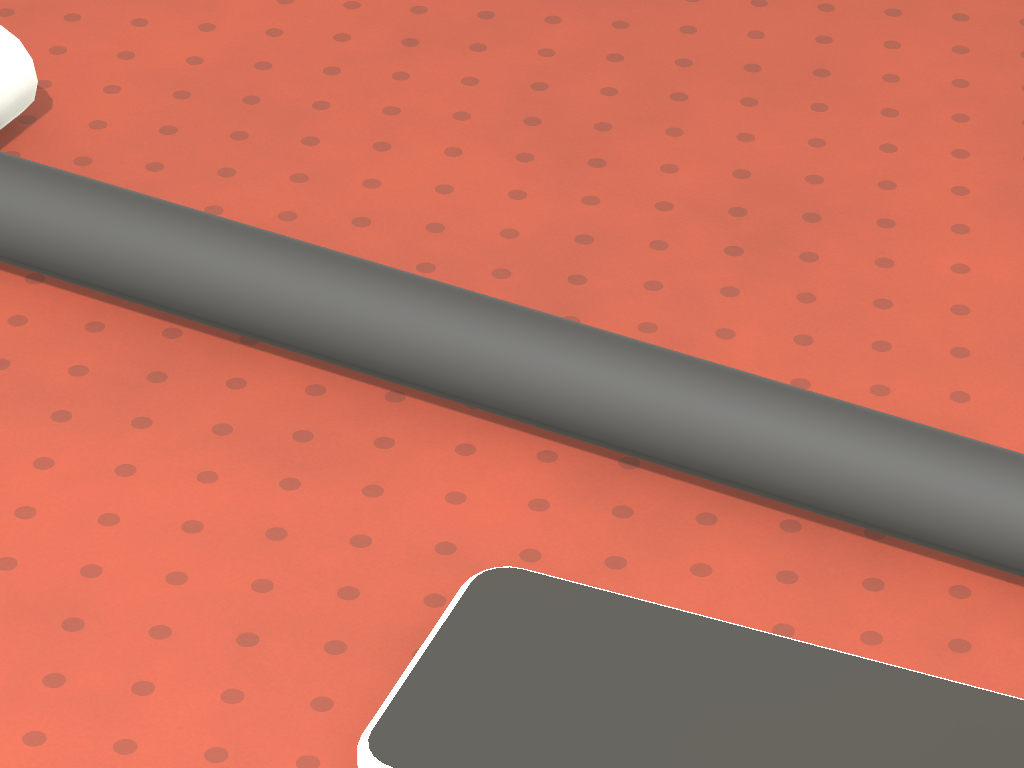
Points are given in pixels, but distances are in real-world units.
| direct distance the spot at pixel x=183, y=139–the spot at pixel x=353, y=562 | 0.181 metres |
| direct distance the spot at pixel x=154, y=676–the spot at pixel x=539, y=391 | 0.113 metres |
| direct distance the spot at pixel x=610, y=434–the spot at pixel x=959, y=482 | 0.079 metres |
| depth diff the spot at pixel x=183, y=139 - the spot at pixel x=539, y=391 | 0.117 metres |
